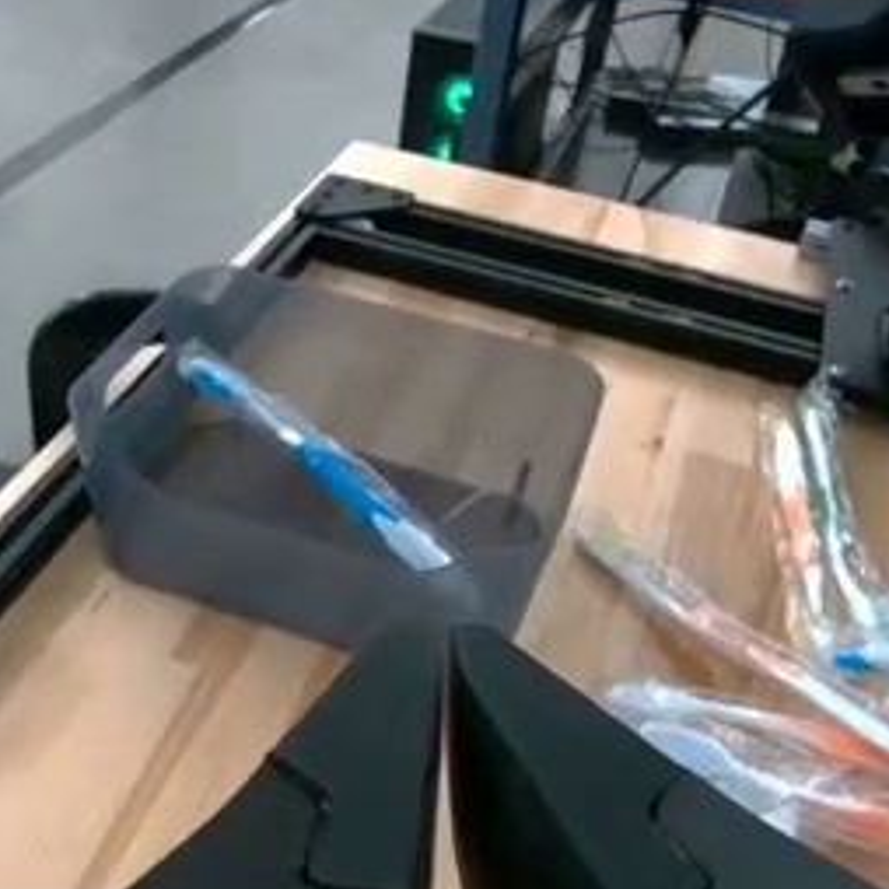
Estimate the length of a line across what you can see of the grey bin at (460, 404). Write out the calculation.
True size ≈ 21.5 cm
Edge pixels: (87, 375), (556, 531)
Apparent size = √((556 − 87)² + (531 − 375)²) = 494 px
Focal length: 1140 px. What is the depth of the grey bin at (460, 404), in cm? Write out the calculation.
Depth = focal length × true size / apparent size = 1140 × 21.5 / 494 = 49.6 cm
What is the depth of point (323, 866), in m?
0.06
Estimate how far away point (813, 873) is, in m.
0.06
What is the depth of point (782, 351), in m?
0.64
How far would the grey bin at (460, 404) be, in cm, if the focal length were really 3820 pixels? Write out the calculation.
Depth = focal length × true size / apparent size = 3820 × 21.5 / 494 = 166.3 cm
